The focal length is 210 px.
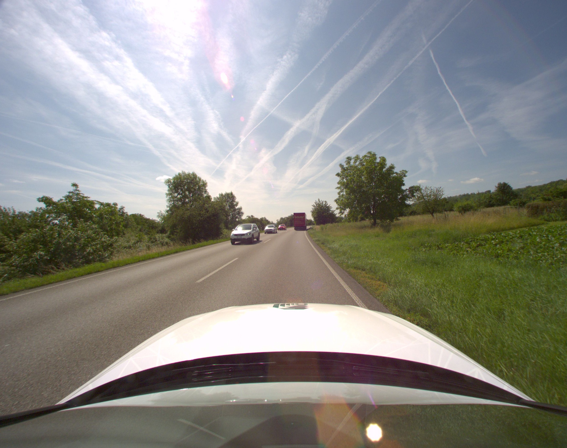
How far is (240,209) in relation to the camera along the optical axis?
52240 millimetres

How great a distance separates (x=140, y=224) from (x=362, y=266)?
68867 mm

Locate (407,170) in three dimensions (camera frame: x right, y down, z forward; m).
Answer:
(14.83, -6.36, 26.20)

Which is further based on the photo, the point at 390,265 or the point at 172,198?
the point at 172,198

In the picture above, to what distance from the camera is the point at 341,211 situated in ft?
94.4

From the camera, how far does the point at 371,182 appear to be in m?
26.1

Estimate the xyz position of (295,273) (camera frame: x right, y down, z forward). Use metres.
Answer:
(0.26, 1.55, 6.61)

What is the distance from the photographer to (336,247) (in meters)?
12.2

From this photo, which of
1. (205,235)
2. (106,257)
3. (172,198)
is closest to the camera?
(106,257)

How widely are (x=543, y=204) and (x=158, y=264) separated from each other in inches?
1075

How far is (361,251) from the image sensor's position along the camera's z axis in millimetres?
9693

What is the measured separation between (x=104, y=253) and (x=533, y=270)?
16.8 m

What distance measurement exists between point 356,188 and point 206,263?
21.3 metres

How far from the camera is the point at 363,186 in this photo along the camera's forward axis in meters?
29.5

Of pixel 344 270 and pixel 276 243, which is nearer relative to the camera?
pixel 344 270

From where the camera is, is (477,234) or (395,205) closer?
(477,234)

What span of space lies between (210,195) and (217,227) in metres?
10.6

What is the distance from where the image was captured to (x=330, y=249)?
12129mm

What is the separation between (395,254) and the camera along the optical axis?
27.6ft

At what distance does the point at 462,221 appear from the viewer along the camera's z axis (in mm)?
15214

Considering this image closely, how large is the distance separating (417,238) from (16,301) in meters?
14.2

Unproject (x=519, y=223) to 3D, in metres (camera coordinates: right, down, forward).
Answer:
(16.00, 0.06, 14.65)

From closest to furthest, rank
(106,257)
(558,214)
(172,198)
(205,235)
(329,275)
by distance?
1. (329,275)
2. (106,257)
3. (558,214)
4. (205,235)
5. (172,198)
